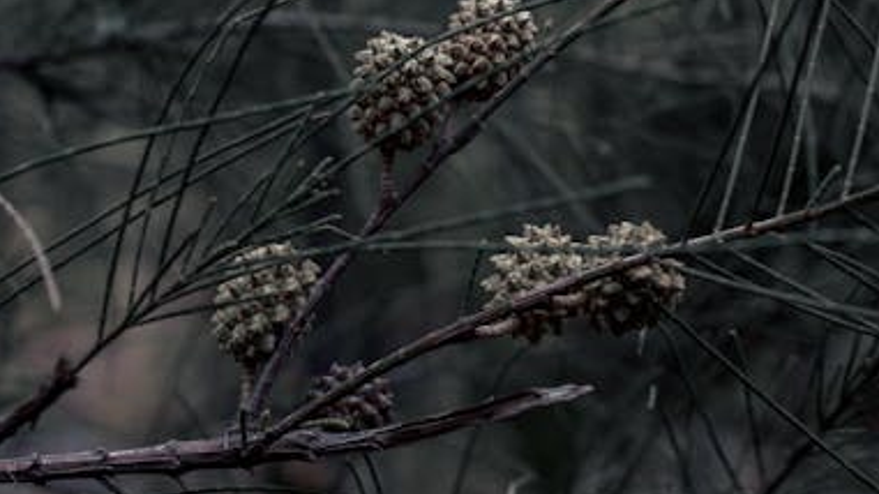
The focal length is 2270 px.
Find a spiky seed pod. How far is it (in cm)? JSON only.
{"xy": [261, 301], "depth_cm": 29.3}
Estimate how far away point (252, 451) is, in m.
0.28
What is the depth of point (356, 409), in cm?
29.3
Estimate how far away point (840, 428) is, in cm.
38.1
